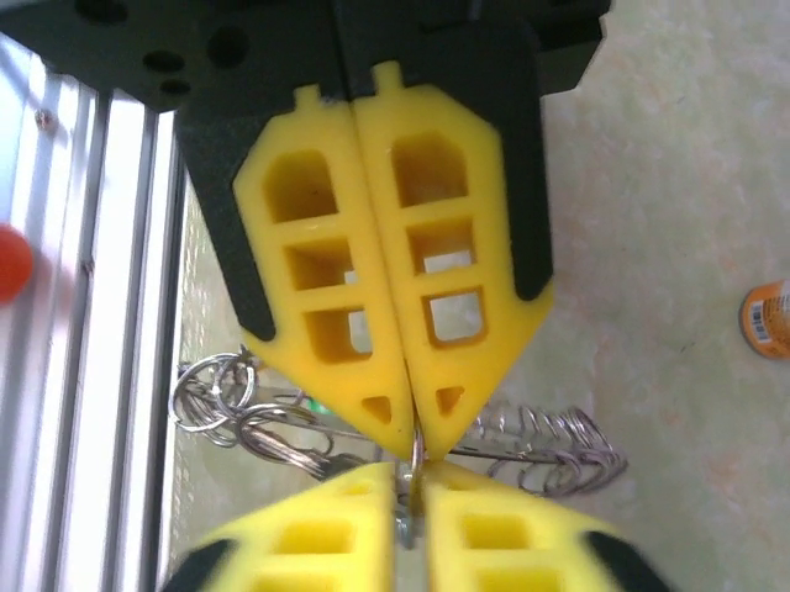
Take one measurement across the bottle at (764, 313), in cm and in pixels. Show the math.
Actual span ≈ 4.8 cm
Endpoints: (764, 285), (764, 355)
Span in the image = 355 − 285 = 70 px
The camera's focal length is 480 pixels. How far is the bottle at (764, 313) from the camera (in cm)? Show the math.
Distance = focal length × actual span ÷ span in the image = 480 × 4.8 ÷ 70 = 32.9 cm
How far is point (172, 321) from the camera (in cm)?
28.8
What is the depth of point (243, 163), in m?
0.070
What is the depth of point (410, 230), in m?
0.073
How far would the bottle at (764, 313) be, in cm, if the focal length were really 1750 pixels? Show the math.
Distance = focal length × actual span ÷ span in the image = 1750 × 4.8 ÷ 70 = 120.0 cm
